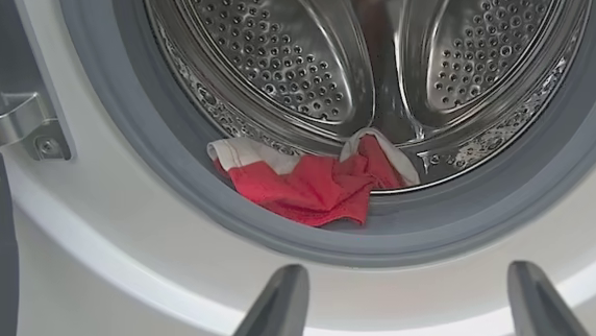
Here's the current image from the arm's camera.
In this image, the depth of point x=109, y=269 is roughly 0.369 m.
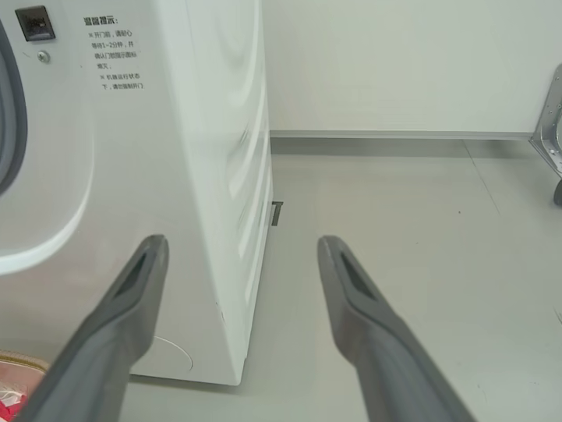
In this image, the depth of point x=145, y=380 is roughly 0.546 m.
